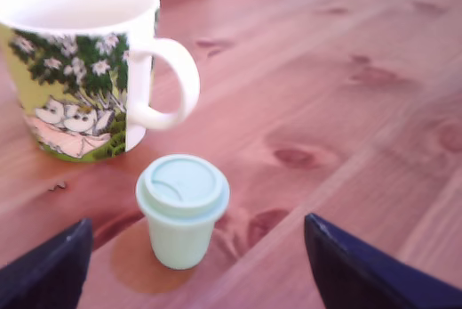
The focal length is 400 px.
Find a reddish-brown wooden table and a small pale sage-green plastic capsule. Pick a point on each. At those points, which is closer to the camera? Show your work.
Reddish-brown wooden table: at (355, 101), depth ≈ 28.3 cm
Small pale sage-green plastic capsule: at (182, 223), depth ≈ 14.3 cm
Comparison: 14.3 < 28.3
Closer to the camera: small pale sage-green plastic capsule
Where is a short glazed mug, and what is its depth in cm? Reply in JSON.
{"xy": [82, 66], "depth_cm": 17.9}
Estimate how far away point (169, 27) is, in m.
0.368
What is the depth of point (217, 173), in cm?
15.9
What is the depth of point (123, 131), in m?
0.216
